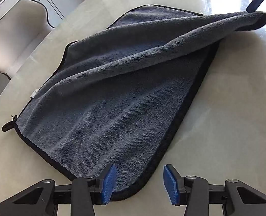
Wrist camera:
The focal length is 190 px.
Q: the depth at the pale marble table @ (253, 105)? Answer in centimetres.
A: 14.9 cm
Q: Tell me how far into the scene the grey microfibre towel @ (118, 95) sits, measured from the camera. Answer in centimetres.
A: 22.1 cm
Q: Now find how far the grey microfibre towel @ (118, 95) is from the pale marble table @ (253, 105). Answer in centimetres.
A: 14.5 cm
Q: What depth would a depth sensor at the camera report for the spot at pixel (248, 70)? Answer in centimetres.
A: 17.0 cm
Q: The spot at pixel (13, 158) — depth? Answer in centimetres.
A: 24.4 cm
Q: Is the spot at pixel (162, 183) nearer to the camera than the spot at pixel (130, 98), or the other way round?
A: the spot at pixel (162, 183)
